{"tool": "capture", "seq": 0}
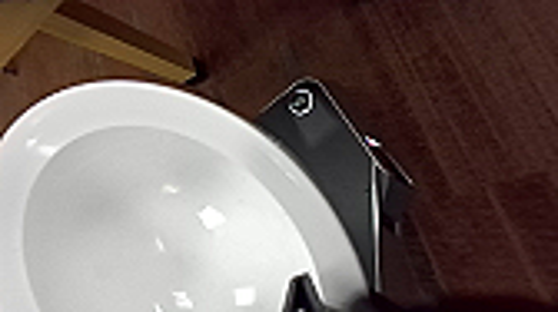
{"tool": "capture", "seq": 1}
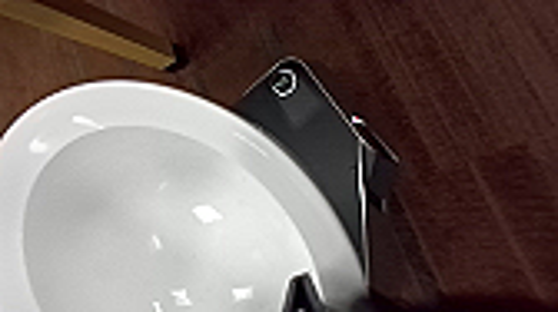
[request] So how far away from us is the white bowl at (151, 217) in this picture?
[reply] It's about 17.7 cm away.
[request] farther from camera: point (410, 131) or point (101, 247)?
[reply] That's point (410, 131).
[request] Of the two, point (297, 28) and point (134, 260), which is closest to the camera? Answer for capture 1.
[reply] Point (134, 260), by the look of it.
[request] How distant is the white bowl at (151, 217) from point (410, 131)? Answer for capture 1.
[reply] My estimate is 72.6 cm.
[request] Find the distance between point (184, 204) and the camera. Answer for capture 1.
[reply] 17.5 cm.
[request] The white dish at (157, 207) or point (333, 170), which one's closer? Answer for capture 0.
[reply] It's the white dish at (157, 207).
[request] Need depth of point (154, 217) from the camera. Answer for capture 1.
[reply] I'd estimate 17.7 cm.
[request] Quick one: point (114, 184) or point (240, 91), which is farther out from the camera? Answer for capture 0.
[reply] It's point (240, 91).
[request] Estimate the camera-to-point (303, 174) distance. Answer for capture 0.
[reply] 15.0 cm from the camera.
